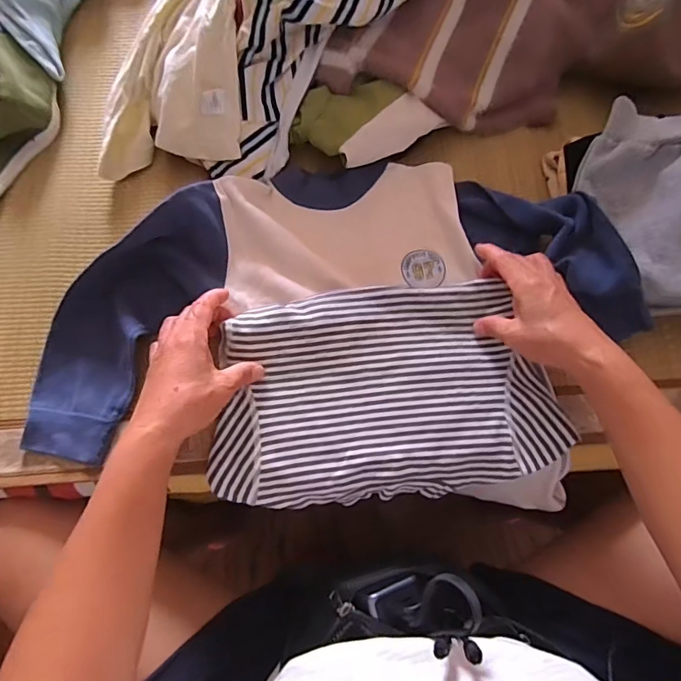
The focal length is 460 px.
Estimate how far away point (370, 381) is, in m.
0.44
